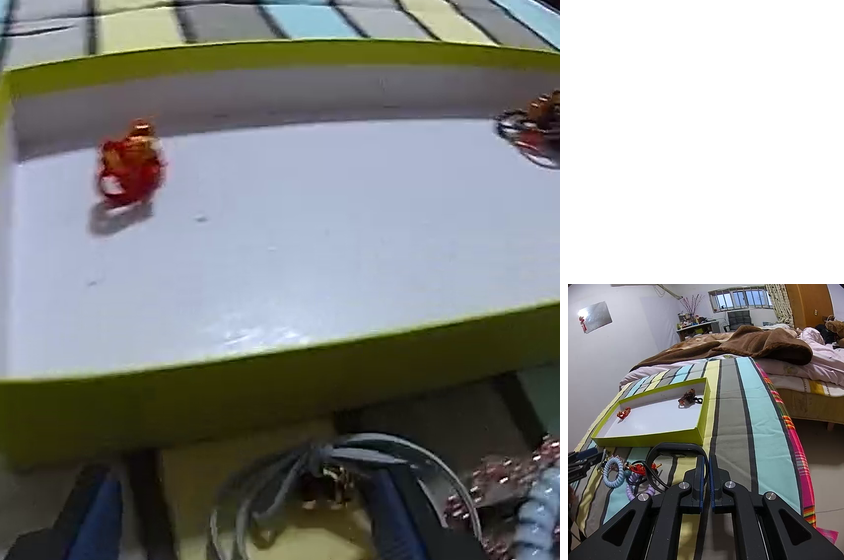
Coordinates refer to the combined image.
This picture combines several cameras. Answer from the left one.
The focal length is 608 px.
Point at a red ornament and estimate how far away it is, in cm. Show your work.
Pixel: (131, 166)
Endpoints: (119, 136), (138, 207)
Span in pixels = sqrt((138 - 119)^2 + (207 - 136)^2) = 73 px
True span ≈ 2.5 cm
Depth = focal length * true span / span in pixels = 608 * 2.5 / 73 = 20.8 cm
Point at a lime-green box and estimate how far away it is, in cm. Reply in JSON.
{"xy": [155, 402], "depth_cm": 12.5}
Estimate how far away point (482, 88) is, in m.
0.259
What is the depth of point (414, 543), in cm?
8.9
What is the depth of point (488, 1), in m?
0.408
